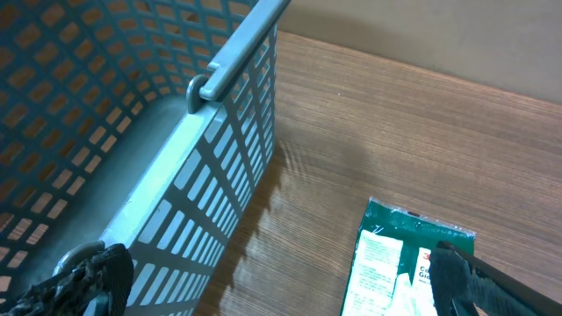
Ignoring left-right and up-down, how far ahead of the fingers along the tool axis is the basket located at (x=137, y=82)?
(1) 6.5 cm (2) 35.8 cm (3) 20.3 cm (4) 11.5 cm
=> (2) 35.8 cm
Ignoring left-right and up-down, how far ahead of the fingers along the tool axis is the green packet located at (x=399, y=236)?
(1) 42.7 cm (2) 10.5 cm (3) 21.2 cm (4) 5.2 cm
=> (3) 21.2 cm
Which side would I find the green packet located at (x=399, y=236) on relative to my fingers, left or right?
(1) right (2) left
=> (1) right
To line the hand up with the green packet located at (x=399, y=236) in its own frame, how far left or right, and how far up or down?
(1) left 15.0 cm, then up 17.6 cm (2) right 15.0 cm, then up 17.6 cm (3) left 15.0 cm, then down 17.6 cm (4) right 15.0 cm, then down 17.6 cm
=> (4) right 15.0 cm, then down 17.6 cm
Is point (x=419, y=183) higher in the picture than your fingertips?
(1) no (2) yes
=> (2) yes
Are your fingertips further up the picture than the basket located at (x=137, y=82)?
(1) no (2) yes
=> (1) no
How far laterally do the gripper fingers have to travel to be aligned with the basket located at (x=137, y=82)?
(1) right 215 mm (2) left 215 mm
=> (2) left 215 mm
